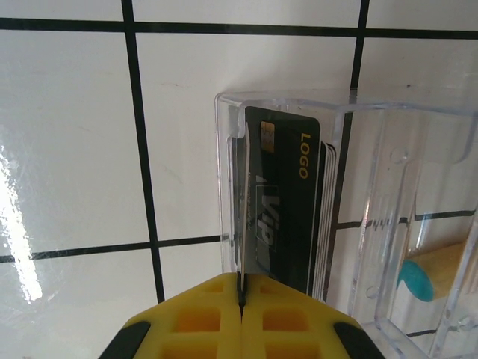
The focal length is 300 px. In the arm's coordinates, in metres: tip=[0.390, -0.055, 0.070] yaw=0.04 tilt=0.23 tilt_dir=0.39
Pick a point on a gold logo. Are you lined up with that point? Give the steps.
Gold logo: at (304, 157)
Going straight down, the gripper lands at: (214, 204)
Offset right in the picture ≈ 0.027 m
Offset up in the picture ≈ 0.035 m
Picture right, in the arm's axes = (cos(yaw), sin(yaw)) = (cos(0.04), sin(0.04)) = (0.999, 0.040)
Picture up, in the arm's axes = (-sin(yaw), cos(yaw)) = (-0.040, 0.999)
Move = offset right × picture right + offset up × picture up = 0.027 × (0.999, 0.040) + 0.035 × (-0.040, 0.999) = (0.026, 0.036) m
Target = tip + move = (0.390, -0.055) + (0.026, 0.036) = (0.416, -0.019) m
Length of the move = √(0.026² + 0.036²) = 0.044 m
Lined up (within 0.02 m)? 0.044 ≥ 0.02, so no
